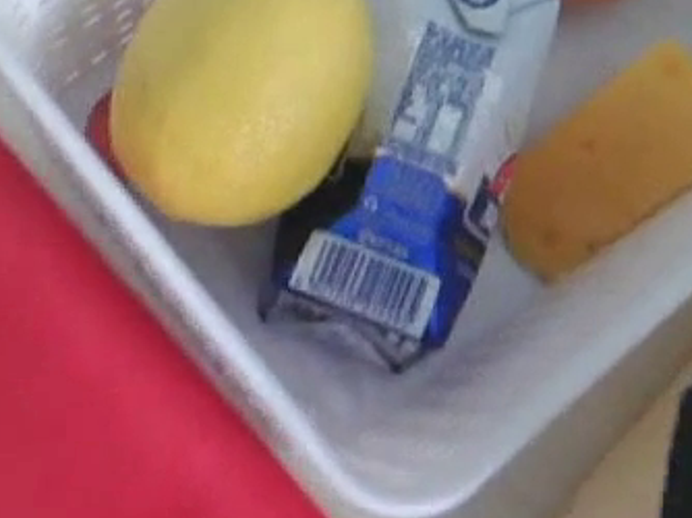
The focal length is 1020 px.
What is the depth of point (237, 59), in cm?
21.6
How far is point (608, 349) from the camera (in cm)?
20.1
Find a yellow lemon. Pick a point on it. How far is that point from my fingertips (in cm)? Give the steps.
Where the fingertips would meet: pixel (273, 455), depth ≈ 12.0 cm
Yellow lemon: pixel (245, 73), depth ≈ 21.6 cm
Ahead = object depth - fingertip depth = 21.6 - 12.0 = 9.6 cm
Right of the fingertips ≈ -0.5 cm
Down from the fingertips ≈ -5.4 cm
Distance = √(ahead² + right² + down²) = √(9.6² + (-0.5)² + (-5.4)²) = 11.0 cm
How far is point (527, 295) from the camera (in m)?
0.290
